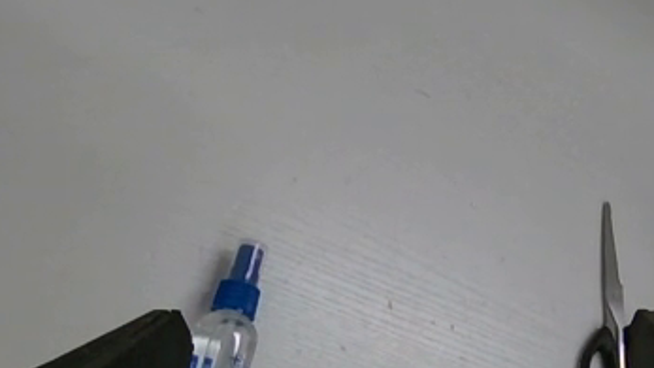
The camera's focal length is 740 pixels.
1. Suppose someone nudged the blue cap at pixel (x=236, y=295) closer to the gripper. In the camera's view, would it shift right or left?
right
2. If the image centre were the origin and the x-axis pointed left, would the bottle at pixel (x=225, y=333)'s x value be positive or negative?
positive
